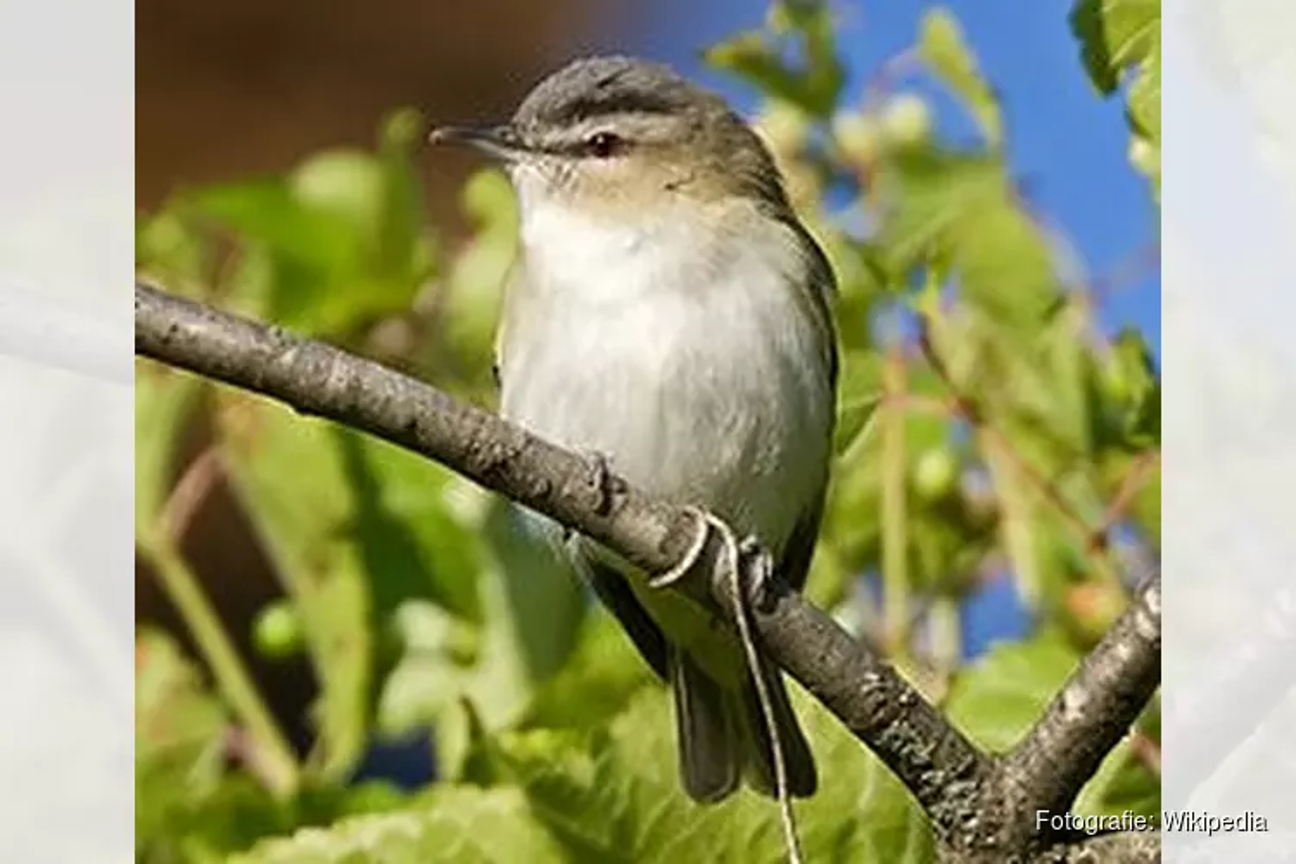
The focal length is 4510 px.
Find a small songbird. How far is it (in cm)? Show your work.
Position in the image: (671, 363)
Edge pixels: (609, 57), (769, 794)
Apparent size = √((769 - 609)² + (794 - 57)²) = 754 px
True size ≈ 11.9 cm
Depth = focal length · true size / apparent size = 4510 · 11.9 / 754 = 71.2 cm
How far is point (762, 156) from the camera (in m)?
0.754
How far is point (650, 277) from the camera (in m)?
0.706
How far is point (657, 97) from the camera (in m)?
0.752
